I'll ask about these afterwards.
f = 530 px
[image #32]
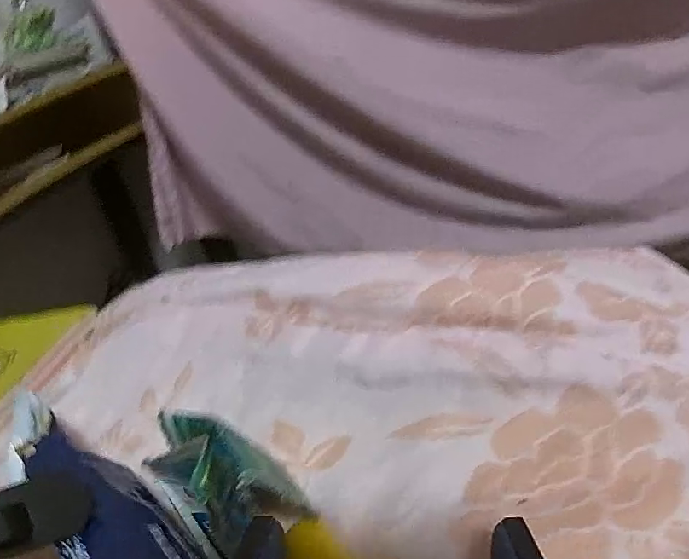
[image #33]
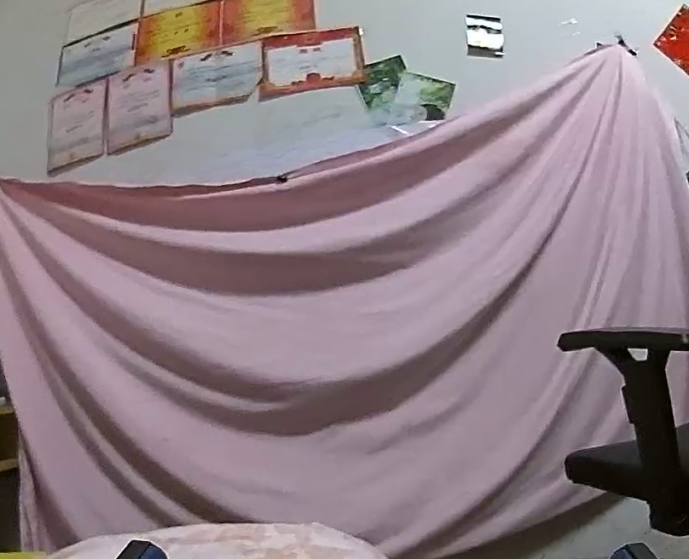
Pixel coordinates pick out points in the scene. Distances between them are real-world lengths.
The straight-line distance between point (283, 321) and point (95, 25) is 122.3 cm.
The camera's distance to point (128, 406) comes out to 111.5 cm.
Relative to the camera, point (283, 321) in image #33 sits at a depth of 119.2 cm.
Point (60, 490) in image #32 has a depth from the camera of 12.2 cm.
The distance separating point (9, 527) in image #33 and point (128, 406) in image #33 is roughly 59.7 cm.
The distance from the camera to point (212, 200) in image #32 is 100.9 cm.
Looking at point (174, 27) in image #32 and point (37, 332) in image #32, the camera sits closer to point (37, 332) in image #32.
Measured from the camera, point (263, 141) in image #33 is 133.1 cm away.
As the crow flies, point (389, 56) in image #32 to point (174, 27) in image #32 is 41.0 cm.
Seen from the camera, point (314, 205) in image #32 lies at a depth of 94.2 cm.
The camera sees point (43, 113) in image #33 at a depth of 140.1 cm.
